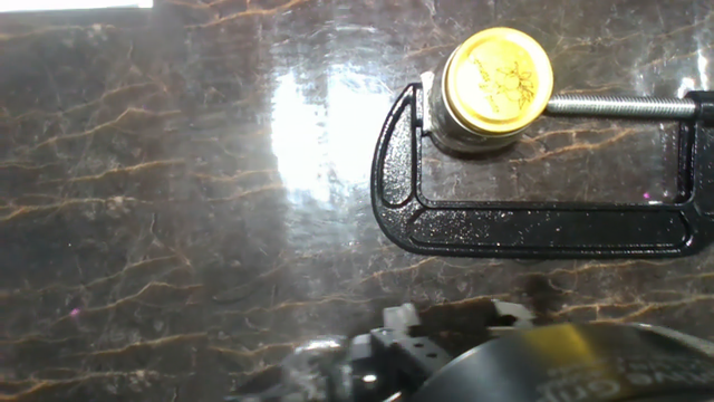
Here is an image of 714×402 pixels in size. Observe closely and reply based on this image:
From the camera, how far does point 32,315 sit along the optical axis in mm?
426

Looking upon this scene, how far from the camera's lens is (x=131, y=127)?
0.429 metres

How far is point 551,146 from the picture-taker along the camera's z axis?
42.9cm

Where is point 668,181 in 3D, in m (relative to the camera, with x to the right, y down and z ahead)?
(0.257, -0.019, 0.429)

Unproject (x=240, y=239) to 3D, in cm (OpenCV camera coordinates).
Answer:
(-10.5, 3.0, 42.8)

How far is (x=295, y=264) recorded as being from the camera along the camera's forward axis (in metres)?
0.428

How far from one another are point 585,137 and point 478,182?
9.7cm

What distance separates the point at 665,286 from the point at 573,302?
3.08 inches

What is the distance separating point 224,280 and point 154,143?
131 mm

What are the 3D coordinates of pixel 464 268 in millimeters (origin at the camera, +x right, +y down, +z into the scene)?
(85, 54, 428)

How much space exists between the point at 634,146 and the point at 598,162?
33 mm

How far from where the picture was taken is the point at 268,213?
429 mm

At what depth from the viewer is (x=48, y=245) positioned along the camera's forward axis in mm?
427

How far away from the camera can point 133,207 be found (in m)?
0.429

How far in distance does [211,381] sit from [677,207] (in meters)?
0.412

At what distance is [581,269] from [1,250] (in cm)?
49.0

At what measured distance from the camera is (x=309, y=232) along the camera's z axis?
428 millimetres

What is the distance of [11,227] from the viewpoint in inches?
16.82
